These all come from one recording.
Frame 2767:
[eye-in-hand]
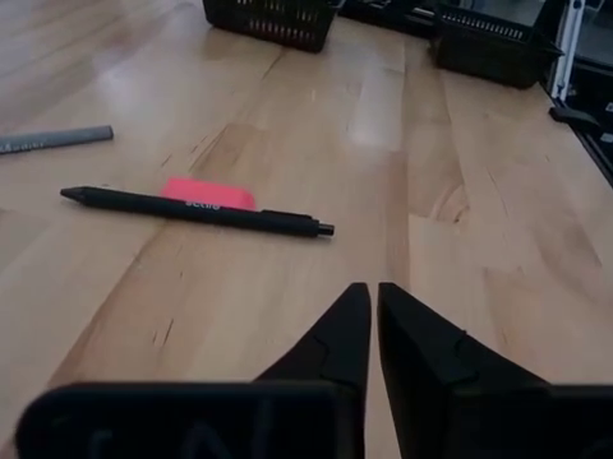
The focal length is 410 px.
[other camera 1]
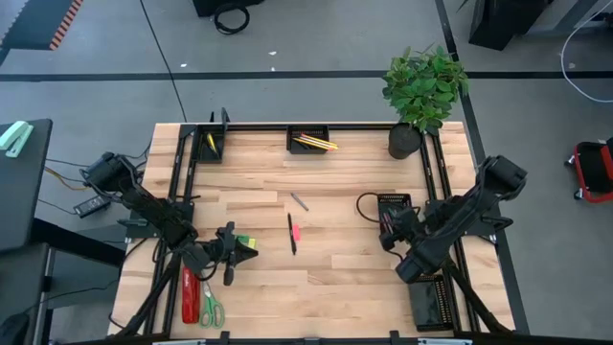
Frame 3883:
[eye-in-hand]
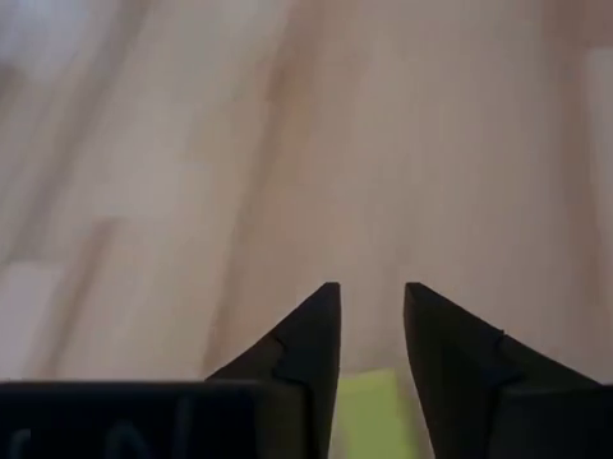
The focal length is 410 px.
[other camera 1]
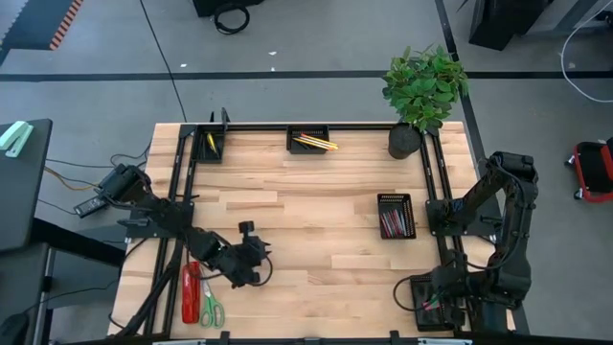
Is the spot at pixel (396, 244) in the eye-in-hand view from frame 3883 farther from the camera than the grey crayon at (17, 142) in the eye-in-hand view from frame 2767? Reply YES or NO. NO
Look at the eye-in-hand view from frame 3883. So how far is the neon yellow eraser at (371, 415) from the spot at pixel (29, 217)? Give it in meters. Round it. 0.21 m
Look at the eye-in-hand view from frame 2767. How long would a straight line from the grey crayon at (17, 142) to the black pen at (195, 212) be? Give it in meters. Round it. 0.12 m
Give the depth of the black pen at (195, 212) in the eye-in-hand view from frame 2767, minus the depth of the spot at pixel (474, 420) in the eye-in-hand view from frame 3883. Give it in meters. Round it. 0.17 m
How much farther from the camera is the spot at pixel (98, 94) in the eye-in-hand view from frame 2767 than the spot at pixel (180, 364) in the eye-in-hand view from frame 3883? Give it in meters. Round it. 0.15 m
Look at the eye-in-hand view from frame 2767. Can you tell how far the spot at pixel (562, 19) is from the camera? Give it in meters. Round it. 0.52 m
